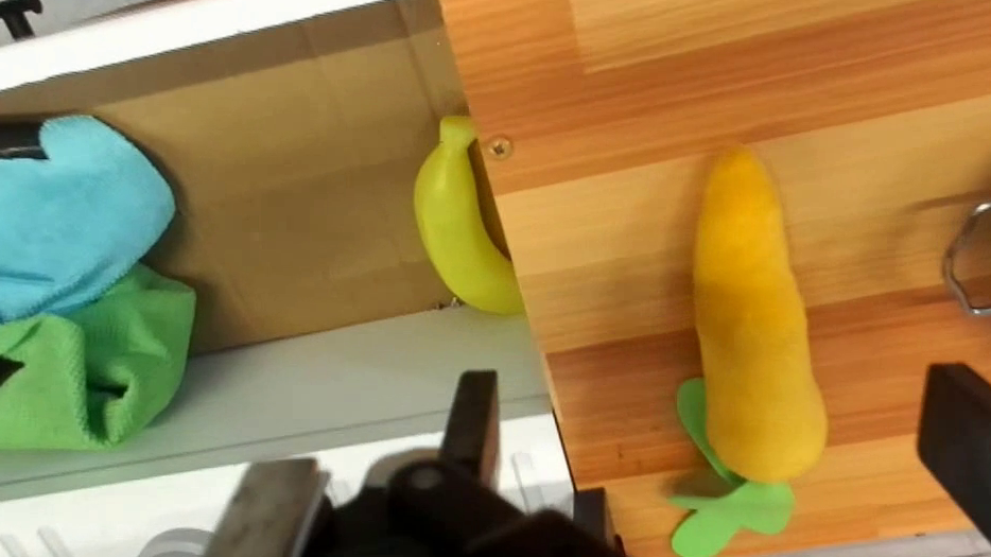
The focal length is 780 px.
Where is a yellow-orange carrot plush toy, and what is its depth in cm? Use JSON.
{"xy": [761, 320], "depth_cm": 22.9}
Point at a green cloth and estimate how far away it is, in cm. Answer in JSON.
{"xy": [94, 372], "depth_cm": 30.5}
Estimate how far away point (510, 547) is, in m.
0.092
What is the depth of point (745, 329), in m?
0.230
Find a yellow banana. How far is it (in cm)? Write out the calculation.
Location: (459, 224)
Opposite edges: (437, 145), (483, 311)
Apparent size = √((483 − 437)² + (311 − 145)²) = 172 px
Actual size ≈ 7.5 cm
Depth = focal length × actual size ÷ apparent size = 780 × 7.5 ÷ 172 = 34.0 cm
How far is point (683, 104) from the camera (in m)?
0.233
